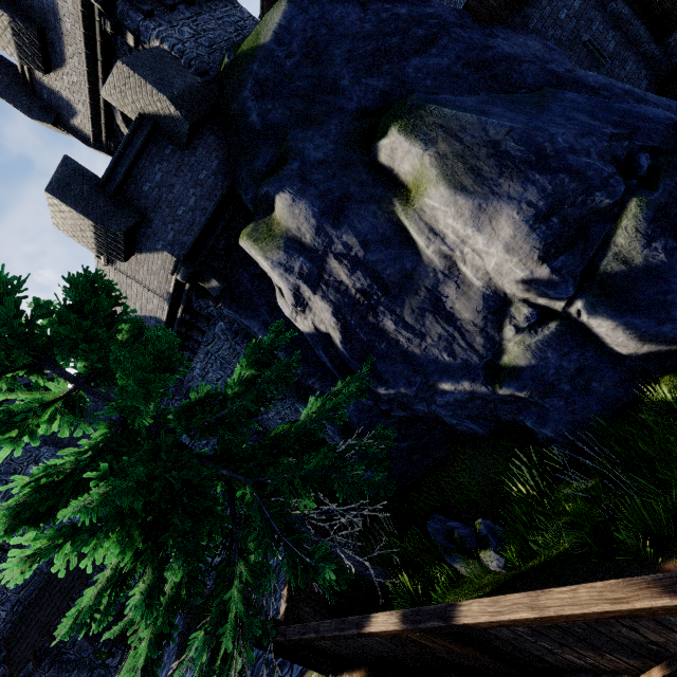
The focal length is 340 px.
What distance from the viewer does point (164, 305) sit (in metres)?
11.1

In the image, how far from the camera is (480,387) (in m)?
6.54

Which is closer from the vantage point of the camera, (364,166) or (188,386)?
(364,166)

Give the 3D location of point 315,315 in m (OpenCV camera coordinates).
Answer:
(-0.52, -0.52, 7.69)

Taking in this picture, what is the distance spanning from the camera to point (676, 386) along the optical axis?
211 inches

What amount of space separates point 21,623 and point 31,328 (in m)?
19.4

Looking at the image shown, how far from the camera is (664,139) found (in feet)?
18.9

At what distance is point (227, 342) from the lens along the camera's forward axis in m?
12.6

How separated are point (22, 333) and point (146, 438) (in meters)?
2.49

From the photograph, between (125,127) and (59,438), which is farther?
(59,438)

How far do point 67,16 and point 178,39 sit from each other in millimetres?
2981

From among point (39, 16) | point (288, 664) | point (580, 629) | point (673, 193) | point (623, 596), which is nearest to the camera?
point (623, 596)

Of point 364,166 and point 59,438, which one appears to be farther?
point 59,438

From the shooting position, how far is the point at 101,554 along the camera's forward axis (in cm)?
390

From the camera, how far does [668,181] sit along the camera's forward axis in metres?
5.29

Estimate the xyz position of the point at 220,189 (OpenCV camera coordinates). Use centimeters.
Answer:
(-310, -391, 891)

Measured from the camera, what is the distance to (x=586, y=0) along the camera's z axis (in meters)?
9.17

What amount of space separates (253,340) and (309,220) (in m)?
2.92

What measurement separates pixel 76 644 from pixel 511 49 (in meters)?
28.2

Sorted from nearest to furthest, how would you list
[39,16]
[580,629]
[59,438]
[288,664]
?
[580,629], [288,664], [39,16], [59,438]

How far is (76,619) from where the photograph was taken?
159 inches

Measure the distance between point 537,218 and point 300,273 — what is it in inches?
180

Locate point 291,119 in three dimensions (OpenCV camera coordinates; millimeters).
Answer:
(-1096, -5109, 7879)
